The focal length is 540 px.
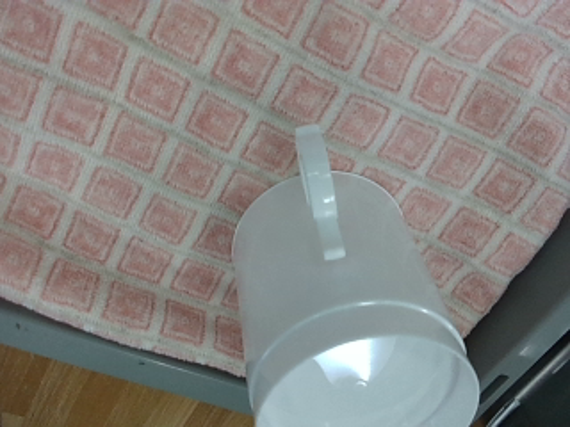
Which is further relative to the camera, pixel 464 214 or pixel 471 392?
pixel 464 214

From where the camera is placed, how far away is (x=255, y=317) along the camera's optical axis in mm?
168

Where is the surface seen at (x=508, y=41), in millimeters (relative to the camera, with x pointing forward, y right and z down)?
(192, 75, -60)

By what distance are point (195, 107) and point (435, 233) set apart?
0.359 feet

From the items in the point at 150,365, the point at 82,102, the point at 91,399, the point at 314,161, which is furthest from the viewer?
the point at 91,399

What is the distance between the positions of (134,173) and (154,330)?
0.201ft

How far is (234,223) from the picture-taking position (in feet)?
0.707

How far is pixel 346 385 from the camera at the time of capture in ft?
0.507

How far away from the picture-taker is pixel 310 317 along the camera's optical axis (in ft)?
0.485

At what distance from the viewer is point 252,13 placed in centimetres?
17.5

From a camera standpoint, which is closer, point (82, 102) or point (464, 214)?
point (82, 102)

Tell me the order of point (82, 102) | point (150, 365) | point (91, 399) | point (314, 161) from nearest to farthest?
point (314, 161) → point (82, 102) → point (150, 365) → point (91, 399)

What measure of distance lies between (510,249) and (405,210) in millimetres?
47

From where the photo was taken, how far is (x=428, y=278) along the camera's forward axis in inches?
6.94

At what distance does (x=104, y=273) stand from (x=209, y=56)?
0.095m

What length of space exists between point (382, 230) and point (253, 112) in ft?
0.198

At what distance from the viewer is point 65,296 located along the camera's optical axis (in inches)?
7.90

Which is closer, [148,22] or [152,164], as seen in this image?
[148,22]

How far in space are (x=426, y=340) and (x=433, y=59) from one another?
0.328ft

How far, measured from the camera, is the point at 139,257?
8.65 inches

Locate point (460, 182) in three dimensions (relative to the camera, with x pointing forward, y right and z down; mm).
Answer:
(214, 65, -12)

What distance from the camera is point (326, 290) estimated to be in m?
0.153

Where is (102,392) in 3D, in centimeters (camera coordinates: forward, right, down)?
(39.1, -13.7, 12.8)
